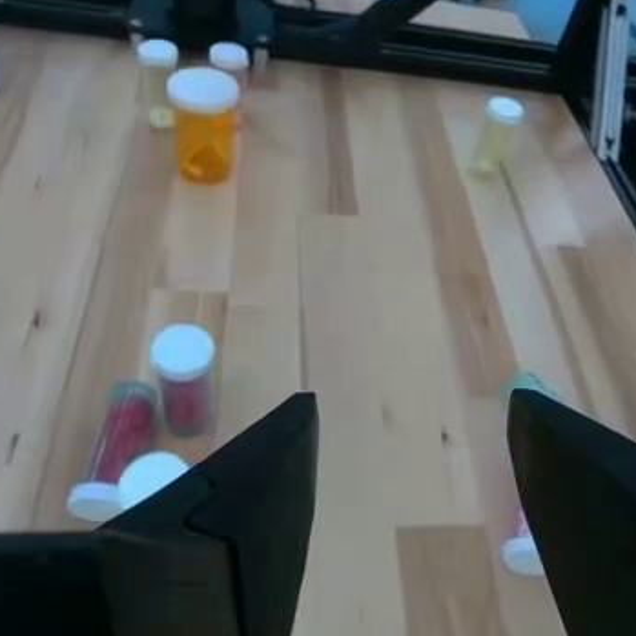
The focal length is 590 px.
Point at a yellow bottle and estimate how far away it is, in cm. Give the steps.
Position in the image: (201, 88)
Edge pixels: (204, 68), (204, 183)
Apparent span = 183 - 68 = 115 px
True span ≈ 7.6 cm
Distance = focal length × true span / apparent span = 590 × 7.6 / 115 = 39.0 cm
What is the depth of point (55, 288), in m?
0.340
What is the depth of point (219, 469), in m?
0.074
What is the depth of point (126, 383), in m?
0.288
